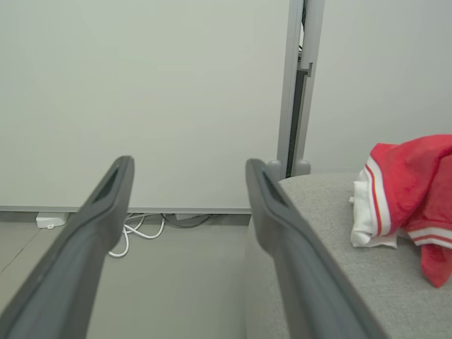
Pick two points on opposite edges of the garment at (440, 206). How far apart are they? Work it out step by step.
Real size ≈ 13.2 cm
Endpoints: (430, 136), (451, 272)
Size in the image = √((451 - 430)² + (272 - 136)²) = 138 px
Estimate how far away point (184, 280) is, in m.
0.73
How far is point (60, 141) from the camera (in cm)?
81.5
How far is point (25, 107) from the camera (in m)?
0.78
